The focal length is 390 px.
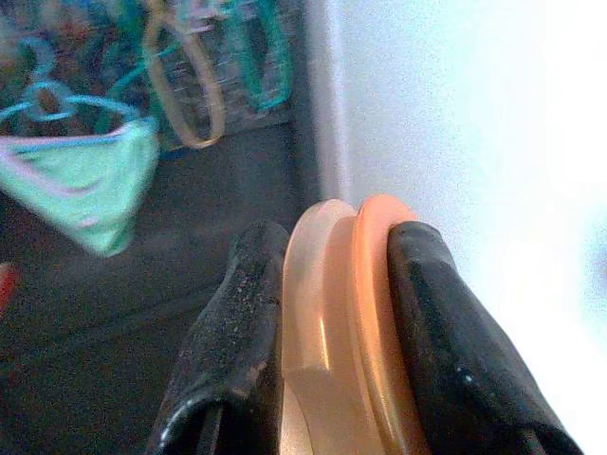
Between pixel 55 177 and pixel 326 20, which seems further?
pixel 326 20

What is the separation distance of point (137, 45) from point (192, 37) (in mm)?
87

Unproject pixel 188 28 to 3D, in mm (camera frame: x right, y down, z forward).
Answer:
(-190, -315, 607)

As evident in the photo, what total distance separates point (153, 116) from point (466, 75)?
1.549 feet

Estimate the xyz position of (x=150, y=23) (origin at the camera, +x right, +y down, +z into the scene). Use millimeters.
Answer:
(-237, -308, 575)

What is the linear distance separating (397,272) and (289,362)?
27 millimetres

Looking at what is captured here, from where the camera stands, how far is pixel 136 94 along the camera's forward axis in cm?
59.5

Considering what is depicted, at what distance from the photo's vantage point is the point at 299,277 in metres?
0.081

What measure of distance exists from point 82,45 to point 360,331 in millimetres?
642

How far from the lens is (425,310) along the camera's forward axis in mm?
64

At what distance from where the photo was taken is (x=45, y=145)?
1.776ft

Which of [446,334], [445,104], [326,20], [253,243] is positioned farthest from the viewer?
[326,20]

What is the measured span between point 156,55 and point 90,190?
0.233 meters

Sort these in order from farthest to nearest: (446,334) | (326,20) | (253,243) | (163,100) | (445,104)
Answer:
(326,20) > (163,100) > (445,104) > (253,243) > (446,334)

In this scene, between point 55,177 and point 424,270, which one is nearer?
point 424,270

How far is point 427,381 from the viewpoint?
0.193ft

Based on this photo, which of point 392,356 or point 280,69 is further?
point 280,69

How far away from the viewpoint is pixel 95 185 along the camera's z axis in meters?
0.547

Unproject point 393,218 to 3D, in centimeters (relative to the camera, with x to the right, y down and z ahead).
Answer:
(2.2, -0.2, 10.1)

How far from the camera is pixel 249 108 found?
2.419ft

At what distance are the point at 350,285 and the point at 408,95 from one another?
0.562m

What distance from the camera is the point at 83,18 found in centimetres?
53.5

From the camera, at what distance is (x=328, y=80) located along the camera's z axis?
2.529 feet
